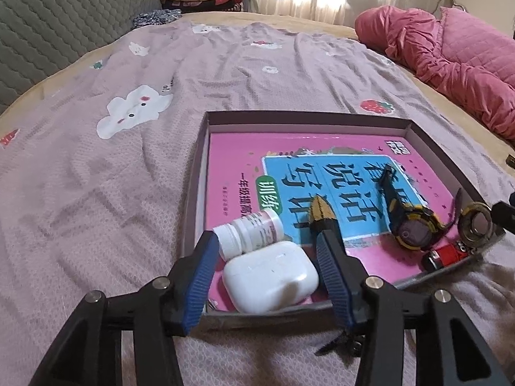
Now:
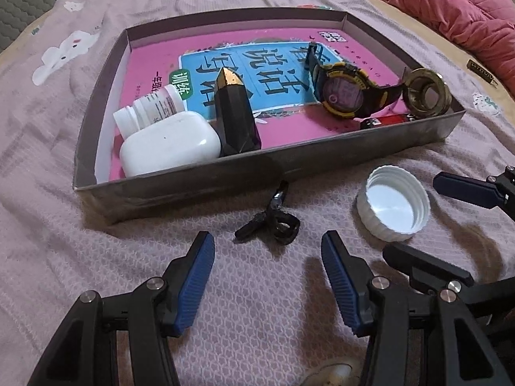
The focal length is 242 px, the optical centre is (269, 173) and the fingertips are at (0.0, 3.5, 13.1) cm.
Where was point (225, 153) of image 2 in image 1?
[323, 288]
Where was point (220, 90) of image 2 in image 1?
[317, 223]
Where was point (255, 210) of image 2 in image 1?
[337, 331]
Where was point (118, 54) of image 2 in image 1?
[201, 143]
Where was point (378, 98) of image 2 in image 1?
[441, 234]
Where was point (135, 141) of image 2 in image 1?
[241, 267]
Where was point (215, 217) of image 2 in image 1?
[305, 337]
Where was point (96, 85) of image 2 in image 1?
[190, 188]
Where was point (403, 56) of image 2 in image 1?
[459, 176]
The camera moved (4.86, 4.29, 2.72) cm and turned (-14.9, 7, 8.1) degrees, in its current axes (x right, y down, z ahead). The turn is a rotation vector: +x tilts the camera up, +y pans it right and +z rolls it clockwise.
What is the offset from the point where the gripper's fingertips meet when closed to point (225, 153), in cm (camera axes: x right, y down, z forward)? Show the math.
Match in image 1: (323, 288)
Lens distortion: too large to triangulate
Estimated depth ≈ 13.3 cm
Right of the camera = (x − centre x) × depth / focal length = (225 − 269) × 13.3 / 242 = -2.4 cm
Down from the camera = (y − centre y) × depth / focal length = (153 − 173) × 13.3 / 242 = -1.1 cm
Offset = (right, down, depth) − fingertips = (-2.4, -1.1, 13.3) − (0.0, 3.5, 13.1) = (-2.4, -4.6, 0.2) cm
Would closing now pinch that exact spot? no
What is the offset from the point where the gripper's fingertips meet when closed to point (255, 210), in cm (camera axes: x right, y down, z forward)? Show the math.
Match in image 1: (337, 331)
Lens distortion: too large to triangulate
Estimated depth ≈ 13.8 cm
Right of the camera = (x − centre x) × depth / focal length = (255 − 269) × 13.8 / 242 = -0.8 cm
Down from the camera = (y − centre y) × depth / focal length = (210 − 173) × 13.8 / 242 = 2.1 cm
Offset = (right, down, depth) − fingertips = (-0.8, 2.1, 13.8) − (0.0, 3.5, 13.1) = (-0.8, -1.4, 0.7) cm
Would closing now pinch that exact spot? maybe
